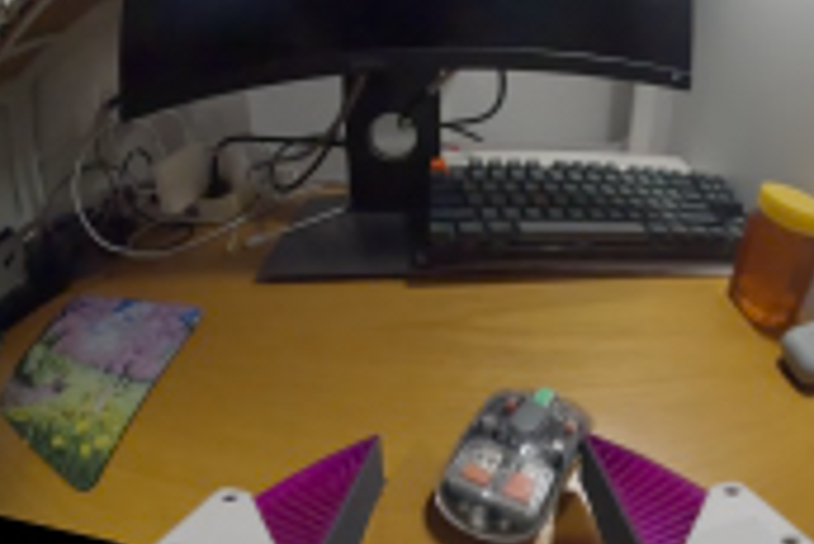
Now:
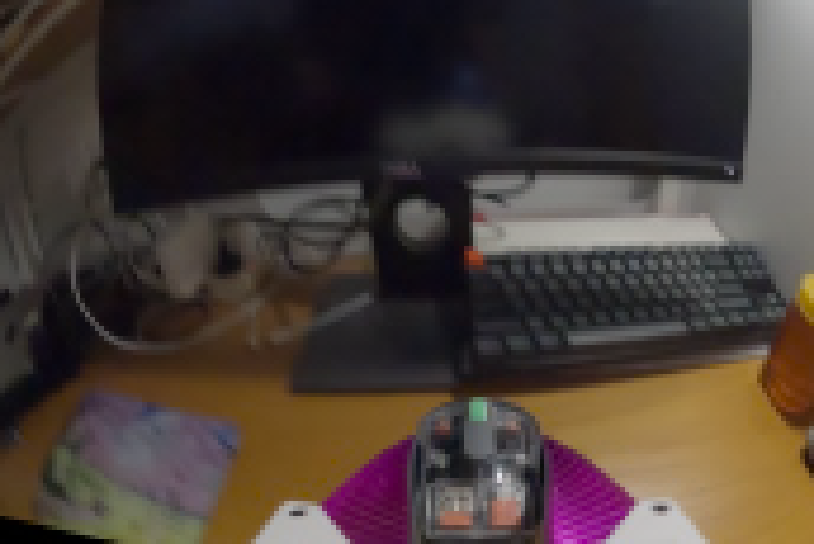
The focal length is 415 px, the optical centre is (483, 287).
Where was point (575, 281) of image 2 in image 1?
[532, 184]
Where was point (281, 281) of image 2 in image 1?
[265, 204]
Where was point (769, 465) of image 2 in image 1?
[739, 368]
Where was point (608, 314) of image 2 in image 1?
[562, 211]
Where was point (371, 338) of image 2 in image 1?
[338, 238]
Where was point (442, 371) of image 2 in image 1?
[399, 262]
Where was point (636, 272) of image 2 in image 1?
[595, 182]
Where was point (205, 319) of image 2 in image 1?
[192, 235]
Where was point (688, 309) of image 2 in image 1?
[647, 215]
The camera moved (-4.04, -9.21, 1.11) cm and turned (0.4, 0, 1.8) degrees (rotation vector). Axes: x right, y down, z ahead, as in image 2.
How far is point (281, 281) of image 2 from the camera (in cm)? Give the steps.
Same point in image 1: (265, 204)
Lens distortion: too large to triangulate
Depth by eye ≈ 50.0 cm
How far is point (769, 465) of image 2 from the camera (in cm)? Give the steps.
Same point in image 1: (739, 368)
Lens distortion: too large to triangulate
Depth by eye ≈ 26.0 cm
